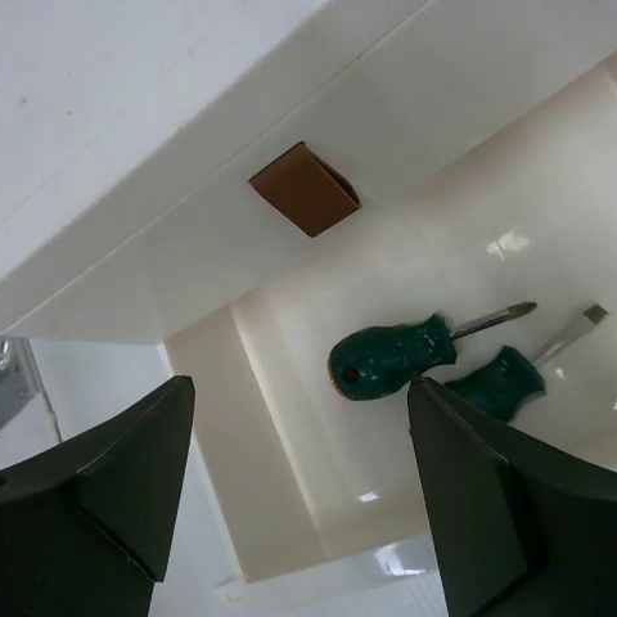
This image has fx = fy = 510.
Prompt: With fake shallow focus locked on the nearest part of the scene, which of the green-handled screwdriver at column 393, row 359 or the small red-brown handle at column 304, row 189 would look crisper?
Response: The small red-brown handle

Prompt: If this were one lens of a stereo pair, which would show the smaller disparity between left and right images: the small red-brown handle at column 304, row 189 or the green-handled screwdriver at column 393, row 359?
Response: The green-handled screwdriver

